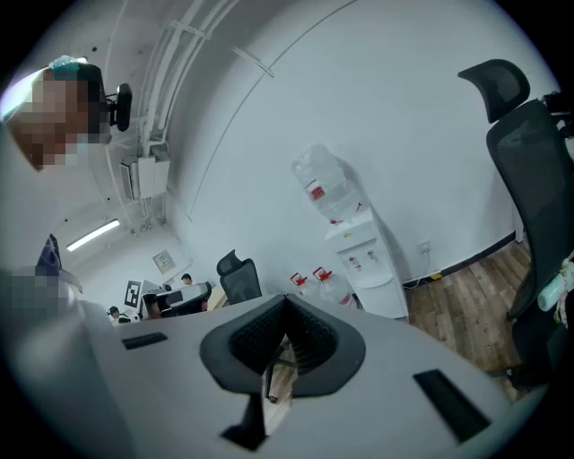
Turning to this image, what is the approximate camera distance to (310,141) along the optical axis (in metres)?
0.824

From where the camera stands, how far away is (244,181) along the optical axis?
4.107 ft

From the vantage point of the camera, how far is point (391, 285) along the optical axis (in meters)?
0.657

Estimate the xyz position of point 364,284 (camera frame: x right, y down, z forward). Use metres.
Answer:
(0.489, 0.348, 0.750)

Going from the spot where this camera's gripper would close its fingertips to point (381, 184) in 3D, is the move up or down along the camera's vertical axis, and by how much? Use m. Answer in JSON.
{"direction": "up", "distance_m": 0.334}

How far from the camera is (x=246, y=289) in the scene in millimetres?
1104

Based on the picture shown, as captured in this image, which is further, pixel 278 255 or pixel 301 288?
pixel 278 255

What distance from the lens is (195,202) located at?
1.908 metres

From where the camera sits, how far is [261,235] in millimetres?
1436

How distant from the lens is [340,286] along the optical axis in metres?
1.024

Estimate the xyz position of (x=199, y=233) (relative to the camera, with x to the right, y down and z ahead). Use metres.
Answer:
(-1.633, 0.080, 2.288)

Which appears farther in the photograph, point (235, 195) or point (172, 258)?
point (172, 258)

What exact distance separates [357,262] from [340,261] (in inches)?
4.00

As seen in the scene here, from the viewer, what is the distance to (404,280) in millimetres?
858

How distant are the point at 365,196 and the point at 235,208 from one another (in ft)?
4.220

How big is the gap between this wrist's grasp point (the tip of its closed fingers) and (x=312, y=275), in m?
1.298

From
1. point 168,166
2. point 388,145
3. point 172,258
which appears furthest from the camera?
point 172,258

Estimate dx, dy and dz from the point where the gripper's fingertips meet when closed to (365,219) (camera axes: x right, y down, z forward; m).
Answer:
(0.409, -0.105, 0.530)

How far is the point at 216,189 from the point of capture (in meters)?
1.514

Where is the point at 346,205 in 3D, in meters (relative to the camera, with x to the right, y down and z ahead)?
(0.317, -0.125, 0.679)

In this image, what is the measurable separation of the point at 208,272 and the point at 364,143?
3667mm

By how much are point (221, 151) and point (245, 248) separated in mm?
1178

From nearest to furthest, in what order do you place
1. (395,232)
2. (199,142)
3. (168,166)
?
(395,232) → (199,142) → (168,166)

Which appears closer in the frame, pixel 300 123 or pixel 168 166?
pixel 300 123

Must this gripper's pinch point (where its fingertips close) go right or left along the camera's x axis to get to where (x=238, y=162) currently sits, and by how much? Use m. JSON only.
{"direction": "left", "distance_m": 0.464}

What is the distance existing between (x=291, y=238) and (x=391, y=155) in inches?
39.24

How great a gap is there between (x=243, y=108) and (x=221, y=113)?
0.314 m
